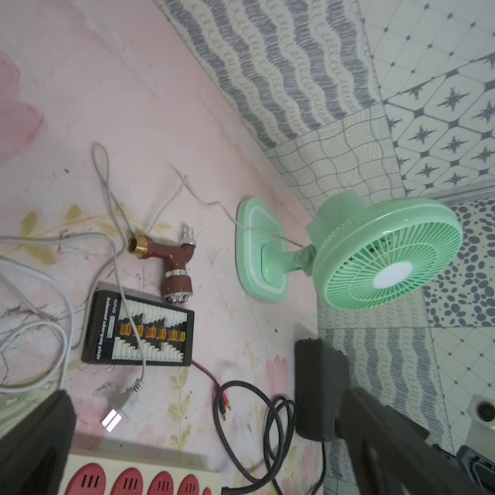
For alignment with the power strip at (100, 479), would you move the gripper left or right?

The side of the gripper that the power strip at (100, 479) is on is the left.

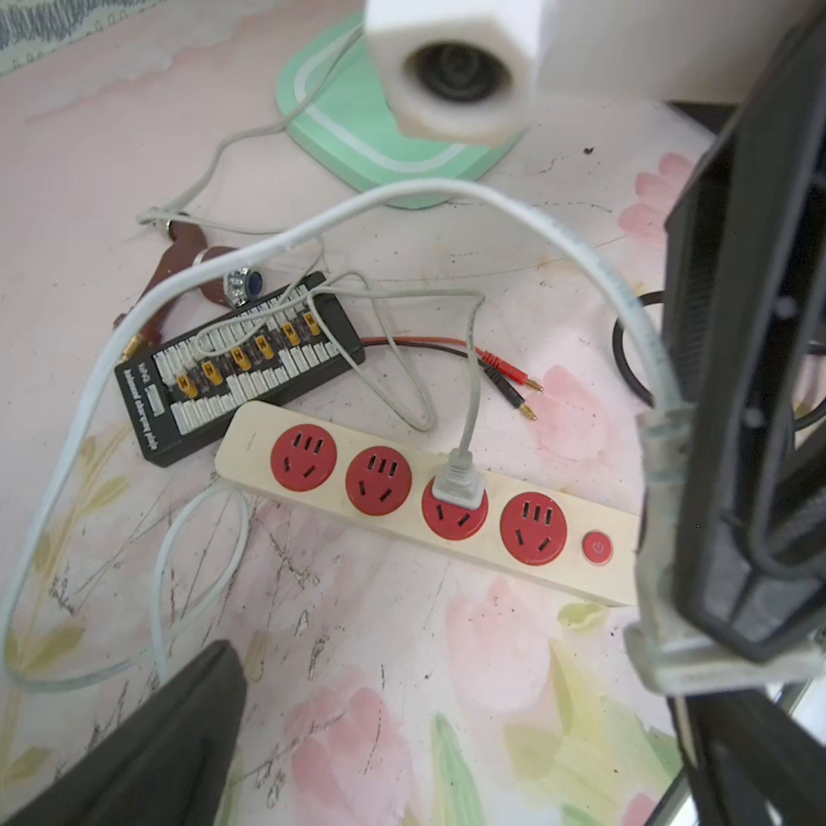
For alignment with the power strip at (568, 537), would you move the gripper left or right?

The side of the gripper that the power strip at (568, 537) is on is the right.

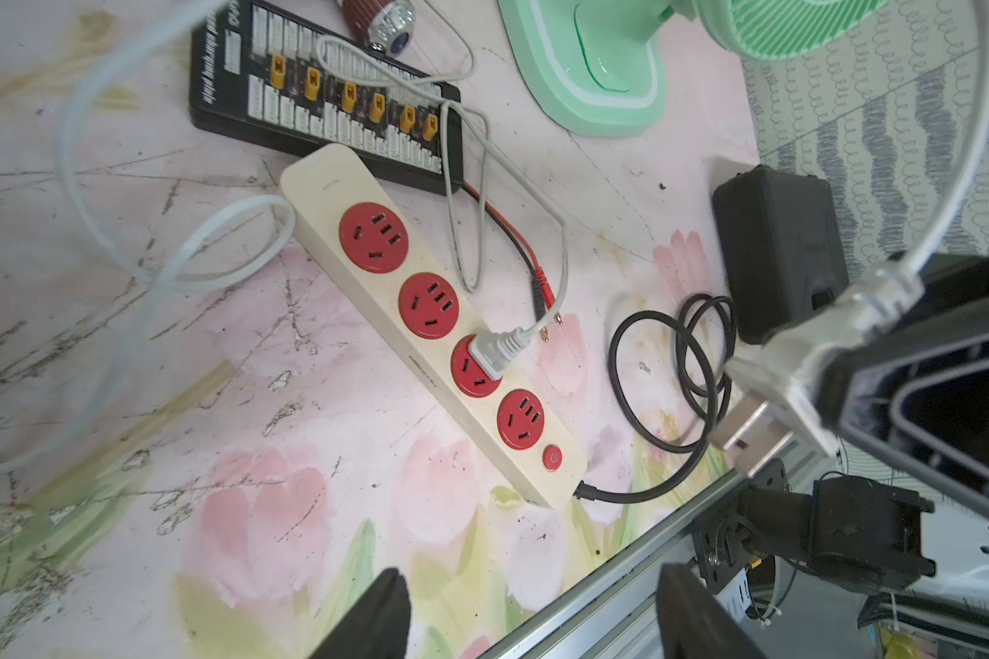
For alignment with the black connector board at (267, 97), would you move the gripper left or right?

The side of the gripper that the black connector board at (267, 97) is on is the left.

